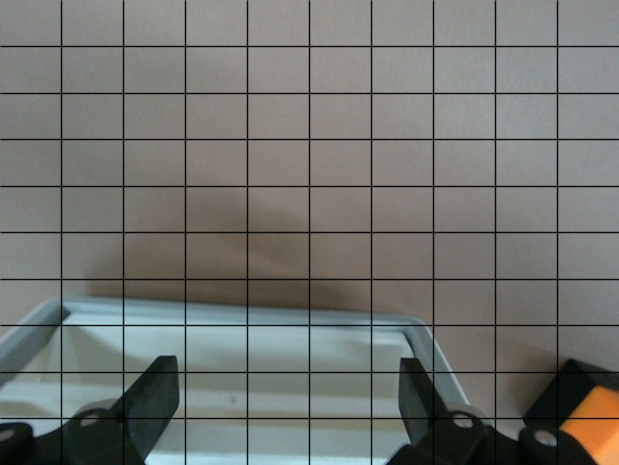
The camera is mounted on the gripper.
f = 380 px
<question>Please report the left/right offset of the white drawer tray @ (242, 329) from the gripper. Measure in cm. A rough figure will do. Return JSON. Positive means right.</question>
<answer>{"right_cm": -4}</answer>
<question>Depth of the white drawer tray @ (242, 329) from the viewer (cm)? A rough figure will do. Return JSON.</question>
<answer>{"answer_cm": 27}</answer>
